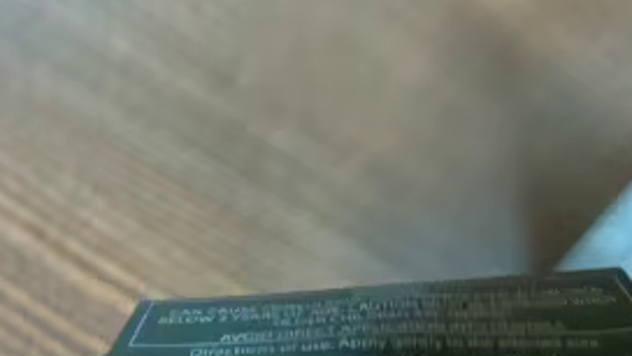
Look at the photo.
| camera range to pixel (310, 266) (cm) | 25 |
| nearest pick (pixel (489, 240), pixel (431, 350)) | pixel (431, 350) |
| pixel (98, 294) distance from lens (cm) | 26 |
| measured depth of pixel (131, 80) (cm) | 23 |
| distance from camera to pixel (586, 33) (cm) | 23 |
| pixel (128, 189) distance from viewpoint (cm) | 24 |
